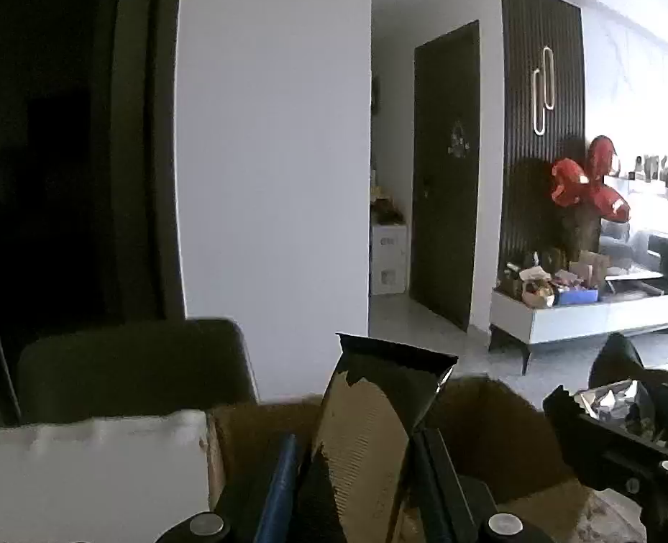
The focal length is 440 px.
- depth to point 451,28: 107.9 in
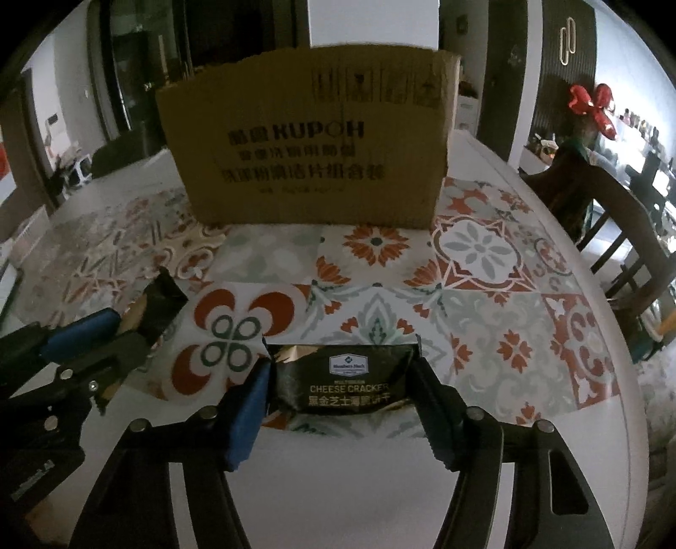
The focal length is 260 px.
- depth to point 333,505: 3.6 in
